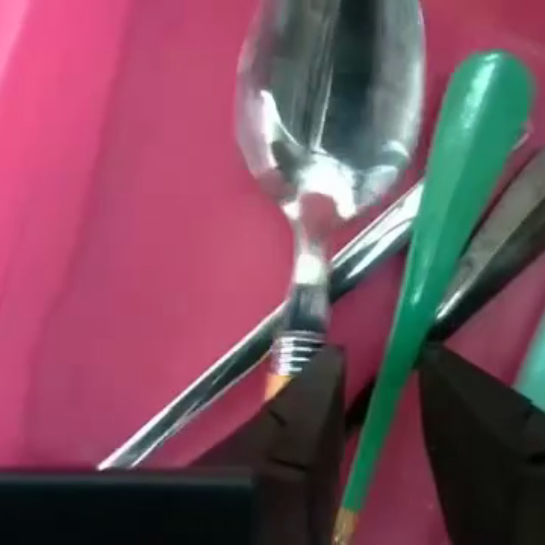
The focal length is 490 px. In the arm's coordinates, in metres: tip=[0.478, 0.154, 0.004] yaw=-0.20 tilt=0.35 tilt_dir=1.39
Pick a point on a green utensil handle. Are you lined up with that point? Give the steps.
Green utensil handle: at (432, 241)
Going straight down, the gripper lands at: (382, 361)
Gap right in the picture: about 0.011 m
Gap up in the picture: about 0.027 m
Picture right, in the arm's axes = (cos(yaw), sin(yaw)) = (cos(-0.20), sin(-0.20)) = (0.980, -0.199)
Picture up, in the arm's axes = (-sin(yaw), cos(yaw)) = (0.199, 0.980)
Move = gap right * picture right + gap up * picture up = 0.011 * (0.980, -0.199) + 0.027 * (0.199, 0.980) = (0.016, 0.024) m
New position = tip + move = (0.478, 0.154) + (0.016, 0.024) = (0.494, 0.178) m
Length of the move = sqrt(0.016^2 + 0.024^2) = 0.029 m
Lined up (within 0.02 m)? 0.029 >= 0.02, so no
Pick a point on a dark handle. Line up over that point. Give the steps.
Dark handle: at (532, 197)
Going straight down, the gripper lands at: (382, 361)
Gap right in the picture: about 0.035 m
Gap up in the picture: about 0.038 m
Picture right, in the arm's axes = (cos(yaw), sin(yaw)) = (cos(-0.20), sin(-0.20)) = (0.980, -0.199)
Picture up, in the arm's axes = (-sin(yaw), cos(yaw)) = (0.199, 0.980)
Move = gap right * picture right + gap up * picture up = 0.035 * (0.980, -0.199) + 0.038 * (0.199, 0.980) = (0.042, 0.030) m
New position = tip + move = (0.478, 0.154) + (0.042, 0.030) = (0.520, 0.184) m
Length of the move = sqrt(0.042^2 + 0.030^2) = 0.052 m
Already lined up (within 0.02 m)? 0.052 >= 0.02, so no
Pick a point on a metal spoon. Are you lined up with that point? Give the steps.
Metal spoon: at (326, 105)
Going straight down, the gripper lands at: (382, 361)
Gap right in the picture: about -0.012 m
Gap up in the picture: about 0.057 m
Picture right, in the arm's axes = (cos(yaw), sin(yaw)) = (cos(-0.20), sin(-0.20)) = (0.980, -0.199)
Picture up, in the arm's axes = (-sin(yaw), cos(yaw)) = (0.199, 0.980)
Move = gap right * picture right + gap up * picture up = -0.012 * (0.980, -0.199) + 0.057 * (0.199, 0.980) = (0.000, 0.058) m
New position = tip + move = (0.478, 0.154) + (0.000, 0.058) = (0.478, 0.212) m
Length of the move = sqrt(0.000^2 + 0.058^2) = 0.058 m
Lined up (within 0.02 m)? 0.058 >= 0.02, so no
